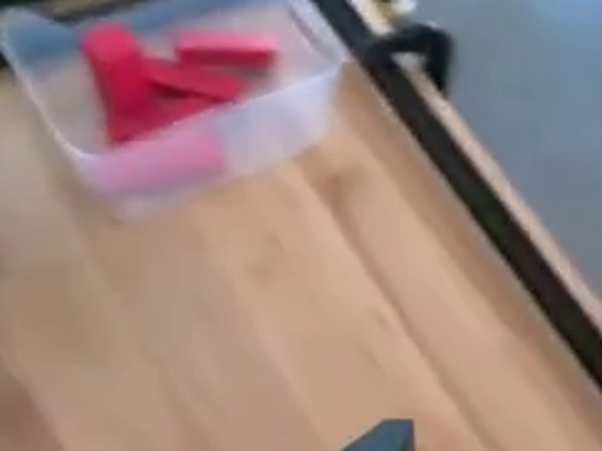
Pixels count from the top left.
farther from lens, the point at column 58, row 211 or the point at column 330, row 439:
the point at column 58, row 211
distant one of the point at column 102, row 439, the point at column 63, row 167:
the point at column 63, row 167
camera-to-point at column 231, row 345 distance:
56.1 centimetres
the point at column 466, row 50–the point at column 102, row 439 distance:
163.6 centimetres
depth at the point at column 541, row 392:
53.9 centimetres
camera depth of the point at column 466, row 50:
197.1 centimetres
